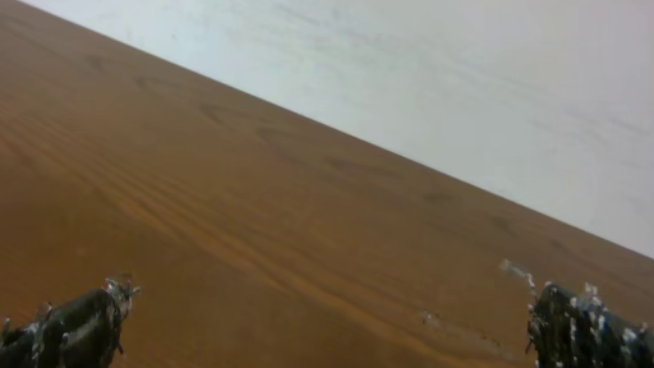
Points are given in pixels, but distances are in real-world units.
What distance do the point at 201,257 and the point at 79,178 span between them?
147 millimetres

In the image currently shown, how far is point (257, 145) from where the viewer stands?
530 mm

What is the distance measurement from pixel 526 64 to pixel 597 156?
0.15m

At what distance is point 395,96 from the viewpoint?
1.951 feet

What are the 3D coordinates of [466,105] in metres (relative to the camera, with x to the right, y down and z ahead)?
(0.191, -0.108, 0.569)

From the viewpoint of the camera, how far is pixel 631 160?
0.54 m

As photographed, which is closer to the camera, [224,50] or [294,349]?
[294,349]

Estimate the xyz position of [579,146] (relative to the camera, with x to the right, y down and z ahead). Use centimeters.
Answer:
(33.1, -5.0, 54.8)

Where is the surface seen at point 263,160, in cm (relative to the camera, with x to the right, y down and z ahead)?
(-7.6, -2.9, 50.0)

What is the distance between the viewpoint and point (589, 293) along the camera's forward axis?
456 millimetres

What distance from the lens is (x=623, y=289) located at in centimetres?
48.7

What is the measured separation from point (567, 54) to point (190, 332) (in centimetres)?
51.9

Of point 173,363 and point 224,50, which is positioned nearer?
point 173,363

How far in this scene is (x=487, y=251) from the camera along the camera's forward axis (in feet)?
1.55

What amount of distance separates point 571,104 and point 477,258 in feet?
0.81

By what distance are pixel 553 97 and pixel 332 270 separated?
37.7 centimetres

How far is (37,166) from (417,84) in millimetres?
460

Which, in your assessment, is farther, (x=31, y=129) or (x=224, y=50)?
(x=224, y=50)

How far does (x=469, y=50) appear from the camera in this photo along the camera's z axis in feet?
1.77

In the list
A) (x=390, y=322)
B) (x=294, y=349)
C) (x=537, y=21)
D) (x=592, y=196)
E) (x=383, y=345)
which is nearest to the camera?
(x=294, y=349)

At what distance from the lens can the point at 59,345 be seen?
0.07 m

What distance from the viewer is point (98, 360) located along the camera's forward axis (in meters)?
0.09

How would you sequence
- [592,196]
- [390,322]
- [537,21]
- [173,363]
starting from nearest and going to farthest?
[173,363]
[390,322]
[537,21]
[592,196]
